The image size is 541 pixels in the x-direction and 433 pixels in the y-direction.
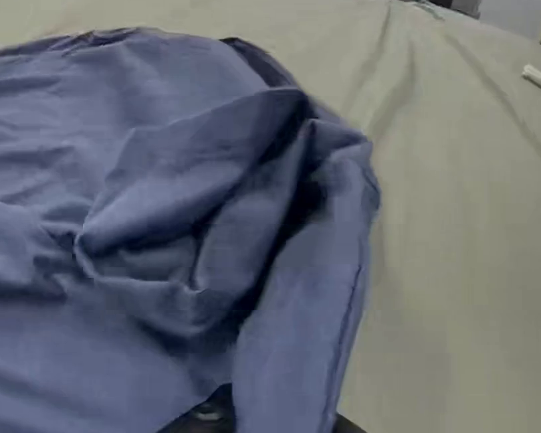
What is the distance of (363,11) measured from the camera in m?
0.568

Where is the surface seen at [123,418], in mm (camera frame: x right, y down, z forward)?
(-50, 68, 112)

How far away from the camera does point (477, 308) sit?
186mm

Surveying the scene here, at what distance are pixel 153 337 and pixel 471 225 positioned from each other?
0.208 m

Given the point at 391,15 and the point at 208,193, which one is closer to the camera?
the point at 208,193

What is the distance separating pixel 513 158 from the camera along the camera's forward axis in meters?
0.304

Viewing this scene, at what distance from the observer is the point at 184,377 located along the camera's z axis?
121 mm

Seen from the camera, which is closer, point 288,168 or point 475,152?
point 288,168

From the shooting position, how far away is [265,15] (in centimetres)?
47.2

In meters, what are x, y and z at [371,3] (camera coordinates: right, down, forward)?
(0.189, -0.405, 0.634)

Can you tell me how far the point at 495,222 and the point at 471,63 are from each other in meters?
0.355

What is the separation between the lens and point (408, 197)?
0.791 ft

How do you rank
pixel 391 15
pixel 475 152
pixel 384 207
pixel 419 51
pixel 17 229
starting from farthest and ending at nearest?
pixel 391 15
pixel 419 51
pixel 475 152
pixel 384 207
pixel 17 229

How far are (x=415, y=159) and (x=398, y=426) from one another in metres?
0.196

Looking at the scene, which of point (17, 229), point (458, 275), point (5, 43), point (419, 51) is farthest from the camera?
point (419, 51)

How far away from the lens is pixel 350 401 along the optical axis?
14.5 centimetres

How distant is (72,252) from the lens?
5.74 inches

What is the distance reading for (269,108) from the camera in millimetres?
174

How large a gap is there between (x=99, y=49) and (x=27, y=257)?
0.214 m

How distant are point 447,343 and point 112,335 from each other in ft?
0.504

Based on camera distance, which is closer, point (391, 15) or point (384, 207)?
point (384, 207)

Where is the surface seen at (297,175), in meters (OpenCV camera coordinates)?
(0.011, -0.018, 0.162)

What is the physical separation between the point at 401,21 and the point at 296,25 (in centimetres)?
23.5
